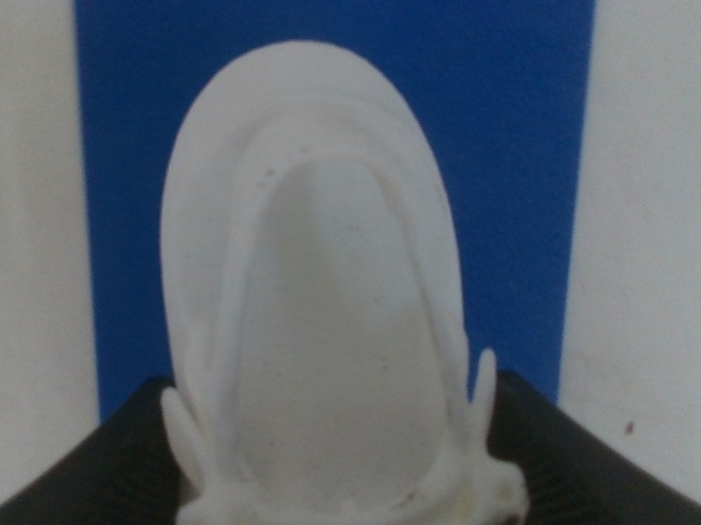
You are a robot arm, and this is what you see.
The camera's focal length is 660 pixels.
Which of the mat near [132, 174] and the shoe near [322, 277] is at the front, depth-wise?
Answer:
The shoe.
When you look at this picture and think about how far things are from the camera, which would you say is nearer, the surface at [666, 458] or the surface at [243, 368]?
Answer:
The surface at [243, 368].
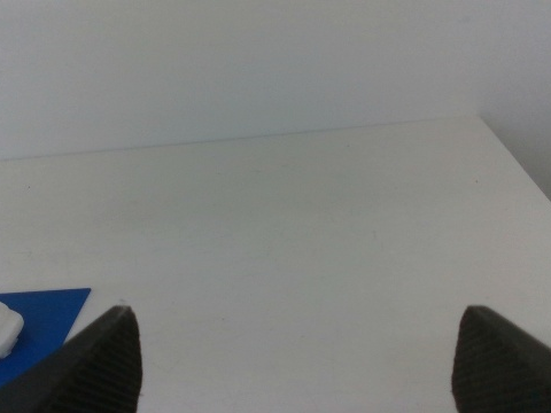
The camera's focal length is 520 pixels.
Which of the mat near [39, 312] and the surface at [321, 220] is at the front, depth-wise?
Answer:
The mat near [39, 312].
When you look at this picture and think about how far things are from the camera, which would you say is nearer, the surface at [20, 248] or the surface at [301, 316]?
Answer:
The surface at [301, 316].
